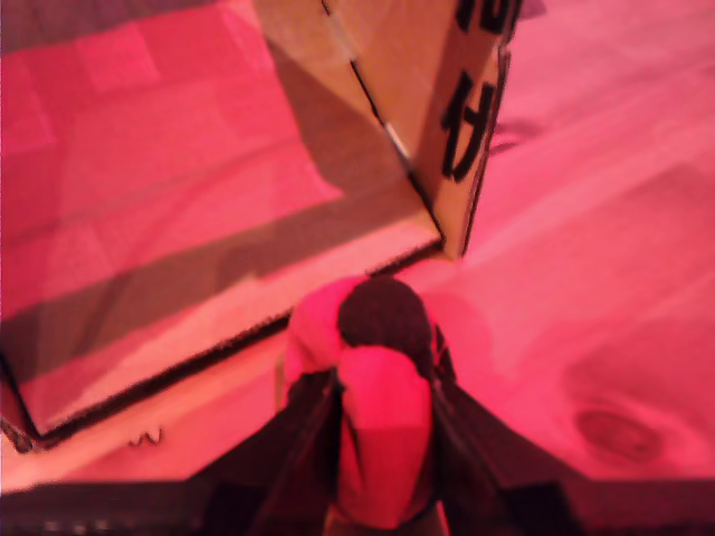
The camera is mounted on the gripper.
* **viewer distance to the cardboard dice tower at (x=223, y=169) (cm):** 16
* **closer: the spot at pixel (x=552, y=192) or the spot at pixel (x=150, y=242):** spot at pixel (x=150, y=242)
* **depth order the spot at pixel (x=64, y=331) vs the spot at pixel (x=410, y=478) - farther:** spot at pixel (x=64, y=331)
